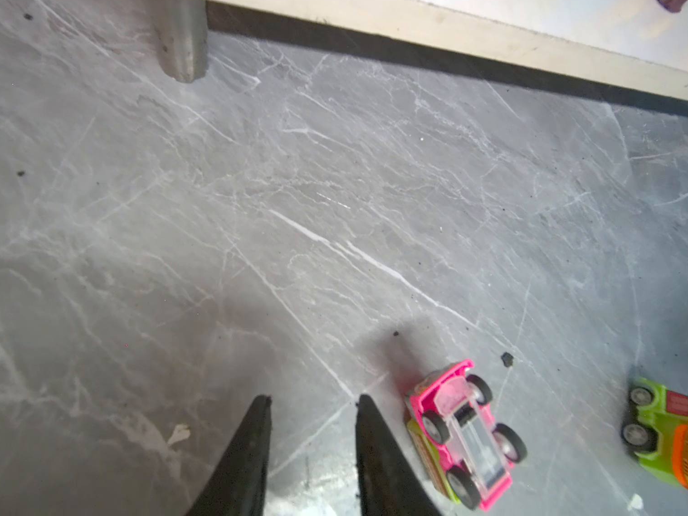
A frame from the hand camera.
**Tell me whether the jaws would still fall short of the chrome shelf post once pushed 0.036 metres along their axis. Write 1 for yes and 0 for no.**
1

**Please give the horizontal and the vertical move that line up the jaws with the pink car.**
right 0.06 metres, down 0.03 metres

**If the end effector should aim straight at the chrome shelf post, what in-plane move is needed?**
left 0.05 metres, up 0.10 metres

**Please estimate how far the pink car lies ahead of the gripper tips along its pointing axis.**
0.01 metres

